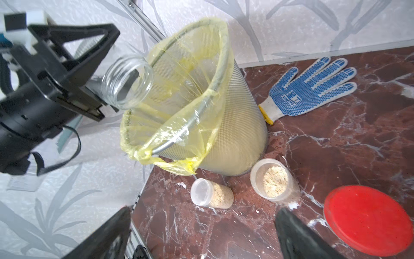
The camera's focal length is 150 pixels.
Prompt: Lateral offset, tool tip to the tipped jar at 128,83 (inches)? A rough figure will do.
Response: left by 4 inches

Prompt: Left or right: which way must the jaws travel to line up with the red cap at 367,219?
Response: right

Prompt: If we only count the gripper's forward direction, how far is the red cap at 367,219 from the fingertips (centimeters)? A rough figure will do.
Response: 4 centimeters

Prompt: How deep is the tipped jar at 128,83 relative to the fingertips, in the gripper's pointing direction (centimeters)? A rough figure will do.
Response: 14 centimeters

